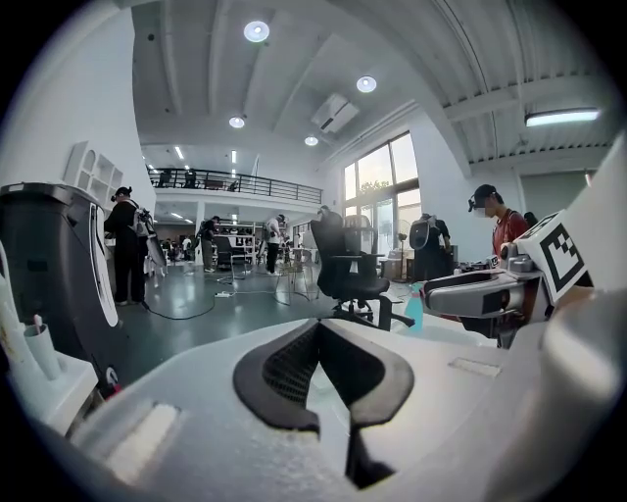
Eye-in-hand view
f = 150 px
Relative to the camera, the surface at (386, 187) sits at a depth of 4.38 metres.
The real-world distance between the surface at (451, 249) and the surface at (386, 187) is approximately 3.02 metres.
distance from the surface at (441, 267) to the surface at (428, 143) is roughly 3.26 metres
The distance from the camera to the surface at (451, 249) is 2.13 metres.
